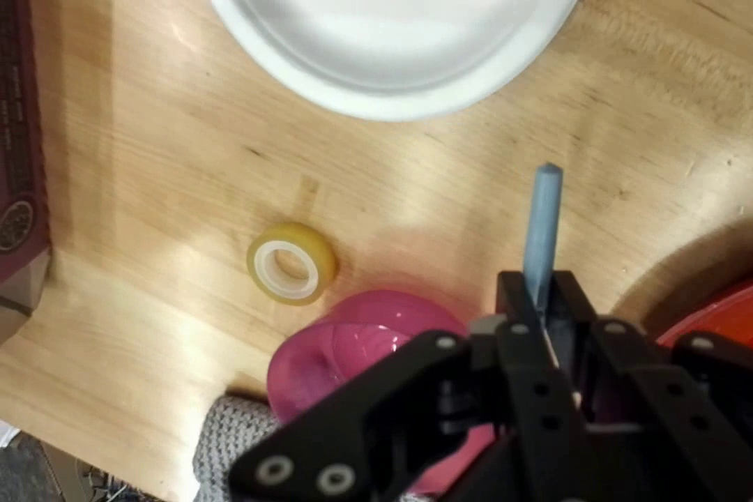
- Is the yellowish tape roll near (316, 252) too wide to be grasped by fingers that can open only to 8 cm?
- Nope.
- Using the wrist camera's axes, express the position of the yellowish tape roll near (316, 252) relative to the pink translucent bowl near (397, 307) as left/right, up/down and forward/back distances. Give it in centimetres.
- Left by 4.3 cm, up by 2.8 cm and forward by 1.0 cm.
